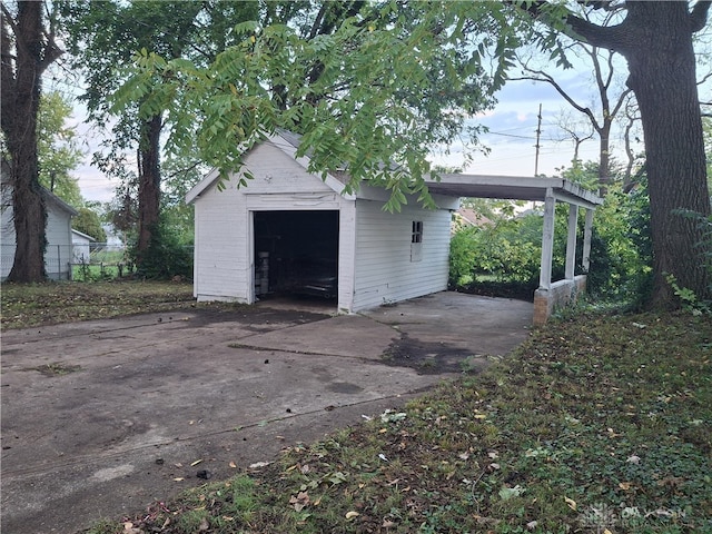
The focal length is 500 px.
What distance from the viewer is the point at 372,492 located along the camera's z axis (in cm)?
292

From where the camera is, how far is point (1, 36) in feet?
48.0

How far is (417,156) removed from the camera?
3166 mm

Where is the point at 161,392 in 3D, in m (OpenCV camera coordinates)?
(-1.95, 1.25, 5.02)

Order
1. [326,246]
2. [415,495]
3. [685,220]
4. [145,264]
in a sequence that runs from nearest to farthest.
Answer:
1. [415,495]
2. [685,220]
3. [326,246]
4. [145,264]

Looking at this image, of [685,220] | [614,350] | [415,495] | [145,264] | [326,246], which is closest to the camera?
[415,495]

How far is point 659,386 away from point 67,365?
6.45m

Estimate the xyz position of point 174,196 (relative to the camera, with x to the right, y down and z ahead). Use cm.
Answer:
(-908, -352, 2498)

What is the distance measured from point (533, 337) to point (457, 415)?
12.1ft

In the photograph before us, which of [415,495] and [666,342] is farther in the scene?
[666,342]

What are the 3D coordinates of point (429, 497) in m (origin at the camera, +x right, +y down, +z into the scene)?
(0.43, 1.33, 2.88)

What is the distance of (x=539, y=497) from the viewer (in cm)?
280

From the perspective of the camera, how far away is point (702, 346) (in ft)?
18.7

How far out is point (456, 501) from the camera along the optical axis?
9.28 ft

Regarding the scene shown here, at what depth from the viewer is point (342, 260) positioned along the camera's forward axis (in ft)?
32.9

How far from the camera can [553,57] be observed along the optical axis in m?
3.71

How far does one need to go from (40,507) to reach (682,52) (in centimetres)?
882

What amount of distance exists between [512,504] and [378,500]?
29.0 inches

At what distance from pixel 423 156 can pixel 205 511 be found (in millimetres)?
2458

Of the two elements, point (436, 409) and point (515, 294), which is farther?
point (515, 294)

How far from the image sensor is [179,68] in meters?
2.95

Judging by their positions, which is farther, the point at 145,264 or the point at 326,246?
the point at 145,264

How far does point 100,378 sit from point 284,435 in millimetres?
2732
